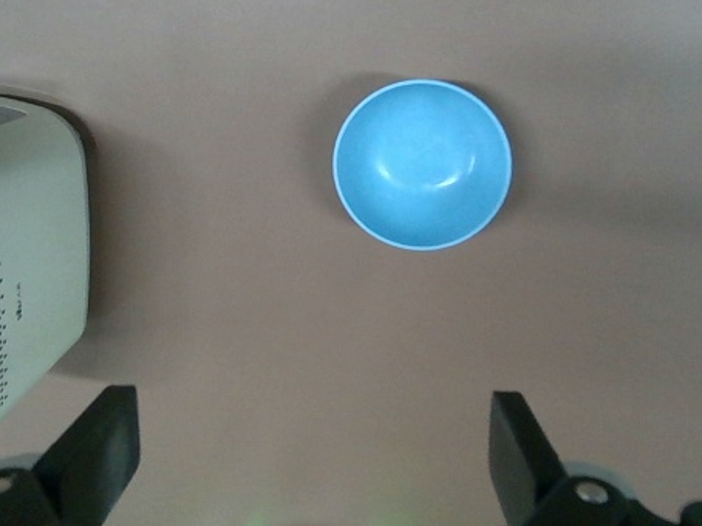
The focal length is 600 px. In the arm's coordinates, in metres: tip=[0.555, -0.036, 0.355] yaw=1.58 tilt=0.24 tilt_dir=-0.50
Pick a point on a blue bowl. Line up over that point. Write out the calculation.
Blue bowl: at (421, 150)
Spot straight below the gripper: (390, 145)
Offset right in the image ≈ 0.025 m
Offset up in the image ≈ -0.004 m
Image right, in the arm's axes = (cos(yaw), sin(yaw)) = (cos(1.58), sin(1.58)) = (-0.009, 1.000)
Image up, in the arm's axes = (-sin(yaw), cos(yaw)) = (-1.000, -0.009)
Move = offset right × image right + offset up × image up = 0.025 × (-0.009, 1.000) + (-0.004) × (-1.000, -0.009) = (0.004, 0.025) m
Goal = tip + move = (0.555, -0.036) + (0.004, 0.025) = (0.559, -0.011) m
Length of the move = √(0.004² + 0.025²) = 0.025 m
Already lined up (within 0.02 m)? 0.025 ≥ 0.02, so no
